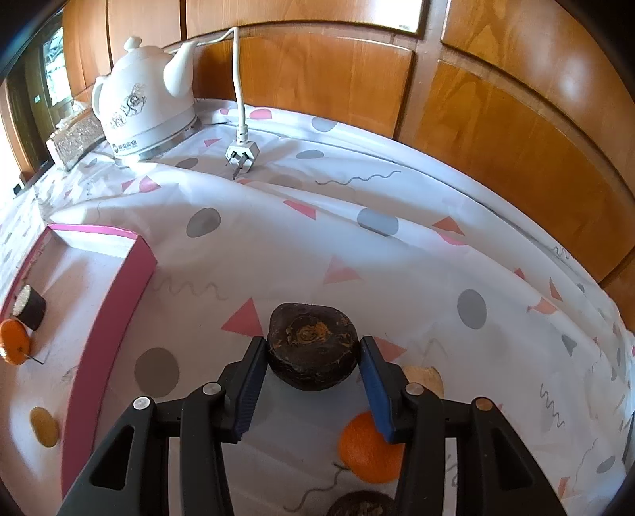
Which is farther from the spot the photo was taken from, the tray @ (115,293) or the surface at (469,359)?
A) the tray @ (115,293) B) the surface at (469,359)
B

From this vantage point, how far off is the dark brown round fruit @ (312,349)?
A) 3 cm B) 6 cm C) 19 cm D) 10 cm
D

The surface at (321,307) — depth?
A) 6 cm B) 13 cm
B

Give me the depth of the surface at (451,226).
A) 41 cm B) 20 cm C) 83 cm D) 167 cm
B

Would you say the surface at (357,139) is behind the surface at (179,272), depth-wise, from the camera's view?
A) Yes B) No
A

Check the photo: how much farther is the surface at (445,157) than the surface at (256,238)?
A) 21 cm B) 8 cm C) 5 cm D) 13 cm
C

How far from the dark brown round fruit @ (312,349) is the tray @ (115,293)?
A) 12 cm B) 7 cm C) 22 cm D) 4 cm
A

